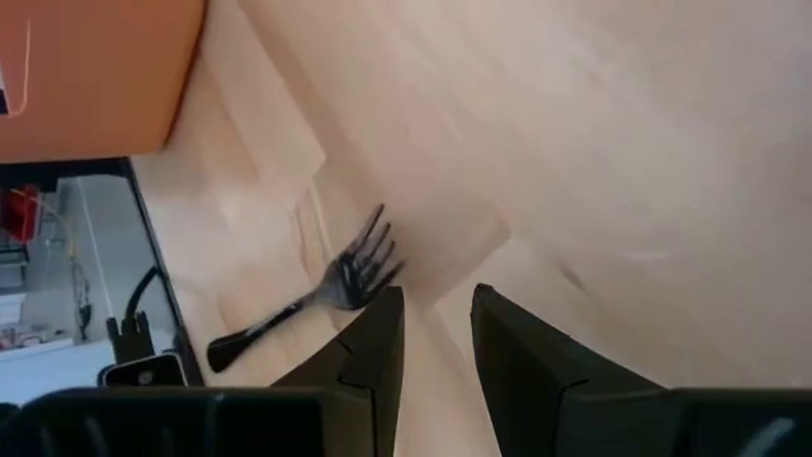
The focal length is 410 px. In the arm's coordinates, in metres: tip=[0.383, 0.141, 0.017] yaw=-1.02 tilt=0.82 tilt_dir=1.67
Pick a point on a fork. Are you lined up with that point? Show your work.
Fork: pixel (353, 281)
Where the gripper would land if lowered vertically: (493, 289)
Gap right in the picture ≈ -0.062 m
Gap up in the picture ≈ -0.003 m
Picture right, in the arm's axes = (cos(yaw), sin(yaw)) = (cos(-1.02), sin(-1.02)) = (0.523, -0.852)
Picture up, in the arm's axes = (-sin(yaw), cos(yaw)) = (0.852, 0.523)
Move = gap right × picture right + gap up × picture up = -0.062 × (0.523, -0.852) + (-0.003) × (0.852, 0.523) = (-0.035, 0.051) m
Goal = tip + move = (0.383, 0.141) + (-0.035, 0.051) = (0.348, 0.192) m
Distance to move = √((-0.035)² + 0.051²) = 0.062 m
Lined up (within 0.02 m)? 0.062 ≥ 0.02, so no
